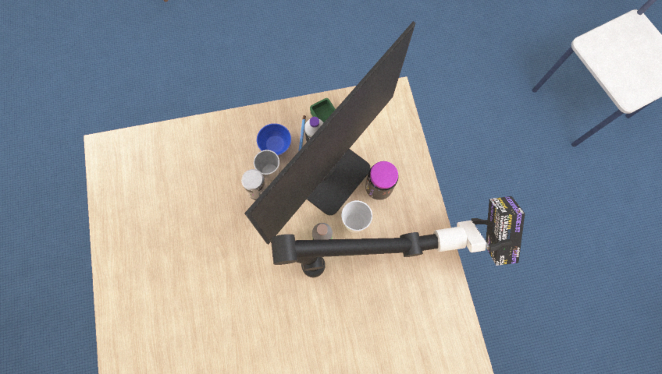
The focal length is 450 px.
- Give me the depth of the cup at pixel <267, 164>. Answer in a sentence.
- The range from the camera to the cup at pixel <267, 164> is 146 cm.
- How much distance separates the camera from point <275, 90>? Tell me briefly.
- The camera's distance to point <275, 90> comes out to 258 cm.
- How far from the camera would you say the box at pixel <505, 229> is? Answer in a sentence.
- From the viewpoint of this photo, the box at pixel <505, 229> is 120 cm away.
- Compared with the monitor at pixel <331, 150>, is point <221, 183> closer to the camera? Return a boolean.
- False
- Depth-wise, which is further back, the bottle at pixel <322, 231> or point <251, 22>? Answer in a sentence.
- From the camera's viewpoint, the farther of the bottle at pixel <322, 231> and point <251, 22> is point <251, 22>.
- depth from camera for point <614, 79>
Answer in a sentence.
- In this image, the depth of point <614, 79> is roughly 211 cm.
